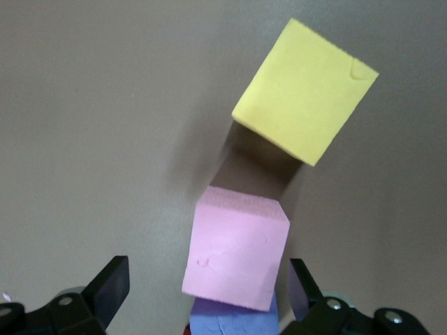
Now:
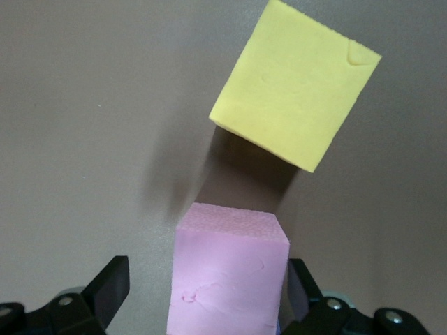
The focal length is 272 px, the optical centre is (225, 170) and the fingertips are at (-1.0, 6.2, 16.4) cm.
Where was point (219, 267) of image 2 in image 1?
[230, 239]
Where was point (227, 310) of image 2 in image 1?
[233, 275]
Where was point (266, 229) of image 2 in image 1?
[271, 211]
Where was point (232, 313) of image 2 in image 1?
[238, 277]
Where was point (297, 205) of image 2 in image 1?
[299, 195]
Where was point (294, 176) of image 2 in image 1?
[298, 170]
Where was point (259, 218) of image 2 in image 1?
[265, 203]
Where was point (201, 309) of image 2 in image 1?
[212, 272]
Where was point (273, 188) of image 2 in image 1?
[279, 178]
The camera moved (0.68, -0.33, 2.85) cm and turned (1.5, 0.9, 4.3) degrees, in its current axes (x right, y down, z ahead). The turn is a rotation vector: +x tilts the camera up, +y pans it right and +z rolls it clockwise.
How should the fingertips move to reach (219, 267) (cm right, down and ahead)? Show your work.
Match in image 1: (230, 239)
Lens distortion: small
Corrected for the turn = (230, 239) rotated by (-1.5, -0.9, -4.3) degrees = (231, 246)
Parallax in y = 246 - 267 = -21 px
Pixels from centre = 246 - 170 = 76 px
Depth = (focal length * move down - pixels from centre * move ahead) / parallax = (272 * (-0.33) - 76 * 2.85) / (-21) = (-89.76 - 216.6) / (-21) = -306.36 / (-21) = 14.6 cm
Right of the camera = (x - centre x) * depth / focal length = (219 - 225) * 14.6 / 272 = -0.3 cm
Down from the camera = (y - centre y) * depth / focal length = (267 - 170) * 14.6 / 272 = 5.2 cm
From the fingertips = (right, down, depth) - fingertips = (-0.3, 5.2, 14.6) - (-1.0, 6.2, 16.4) = (0.7, -1.0, -1.8) cm
Between the fingers? maybe
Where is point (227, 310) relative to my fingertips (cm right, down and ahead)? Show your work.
Match in image 1: (233, 275)
Lens distortion: small
Corrected for the turn = (233, 275) rotated by (-1.5, -0.9, -4.3) degrees = (237, 282)
Parallax in y = 282 - 310 = -28 px
Pixels from centre = 282 - 170 = 112 px
Depth = (focal length * move down - pixels from centre * move ahead) / parallax = (272 * (-0.33) - 112 * 2.85) / (-28) = (-89.76 - 319.2) / (-28) = -408.96 / (-28) = 14.6 cm
Right of the camera = (x - centre x) * depth / focal length = (227 - 225) * 14.6 / 272 = 0.1 cm
Down from the camera = (y - centre y) * depth / focal length = (310 - 170) * 14.6 / 272 = 7.5 cm
From the fingertips = (right, down, depth) - fingertips = (0.1, 7.5, 14.6) - (-1.0, 6.2, 16.4) = (1.1, 1.3, -1.8) cm
Between the fingers? maybe
